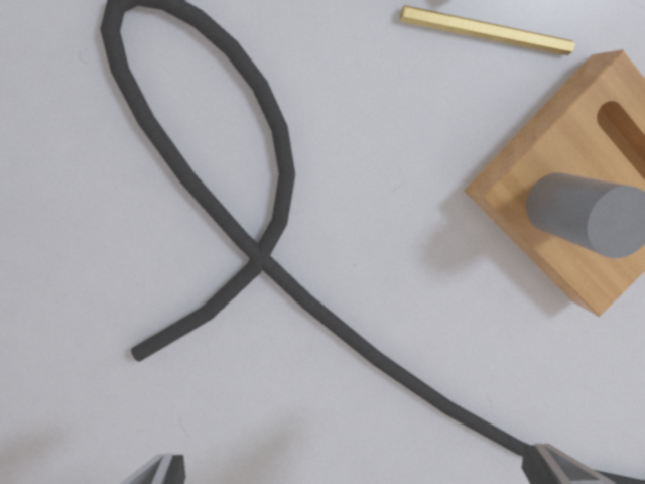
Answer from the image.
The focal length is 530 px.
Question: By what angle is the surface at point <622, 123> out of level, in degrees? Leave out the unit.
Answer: 90

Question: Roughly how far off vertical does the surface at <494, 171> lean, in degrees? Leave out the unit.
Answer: 0

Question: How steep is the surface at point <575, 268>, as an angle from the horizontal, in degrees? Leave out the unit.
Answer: 0

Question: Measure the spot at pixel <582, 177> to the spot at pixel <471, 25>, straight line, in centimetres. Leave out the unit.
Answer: 6

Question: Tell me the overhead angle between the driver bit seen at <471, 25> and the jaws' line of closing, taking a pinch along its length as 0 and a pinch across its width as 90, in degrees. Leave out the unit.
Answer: 10

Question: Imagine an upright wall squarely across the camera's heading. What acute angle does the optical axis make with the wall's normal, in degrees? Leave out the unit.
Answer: 74

